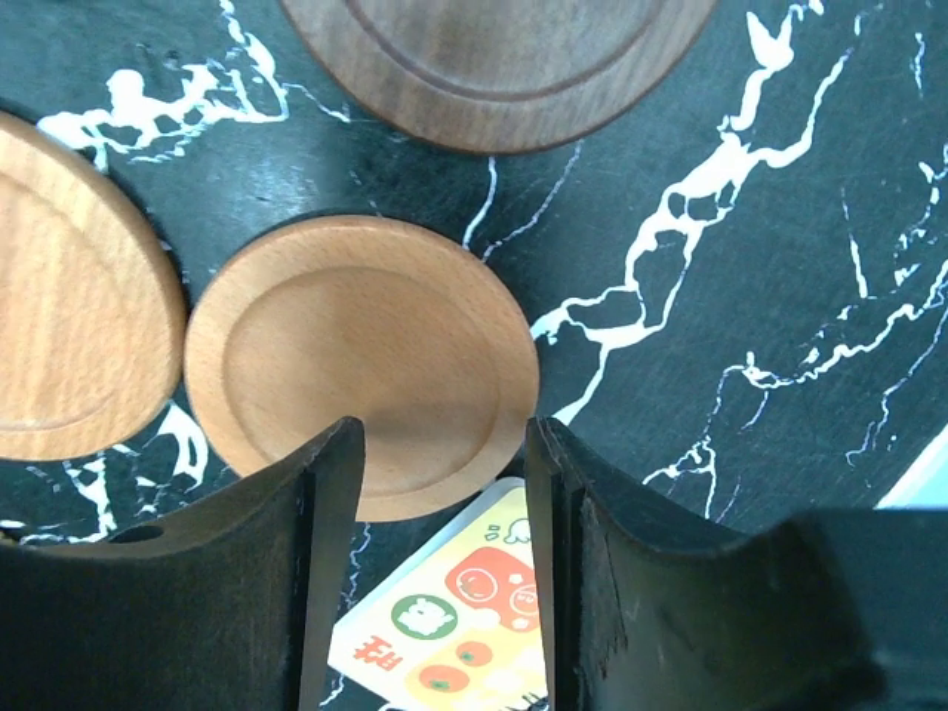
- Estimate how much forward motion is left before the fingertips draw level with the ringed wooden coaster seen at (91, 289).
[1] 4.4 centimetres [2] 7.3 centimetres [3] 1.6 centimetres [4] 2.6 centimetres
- 3
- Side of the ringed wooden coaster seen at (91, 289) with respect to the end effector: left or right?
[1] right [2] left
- 2
